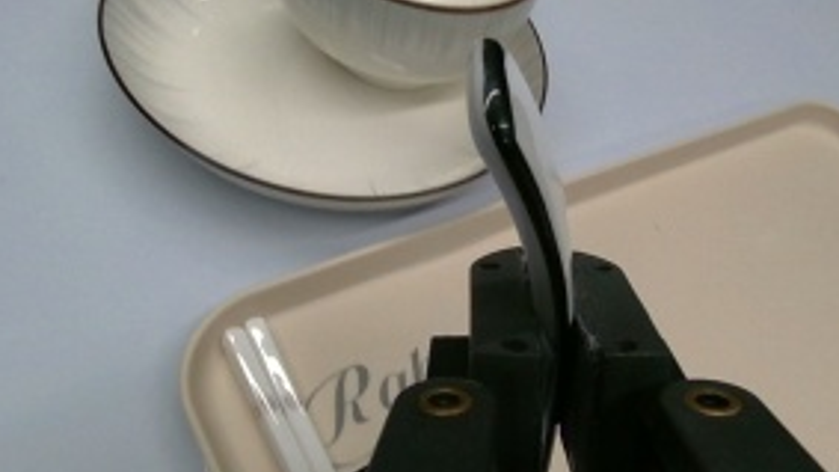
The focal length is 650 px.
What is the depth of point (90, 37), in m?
0.273
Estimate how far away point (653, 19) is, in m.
0.391
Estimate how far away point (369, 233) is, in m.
0.262
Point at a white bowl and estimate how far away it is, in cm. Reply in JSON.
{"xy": [395, 10], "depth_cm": 22.8}
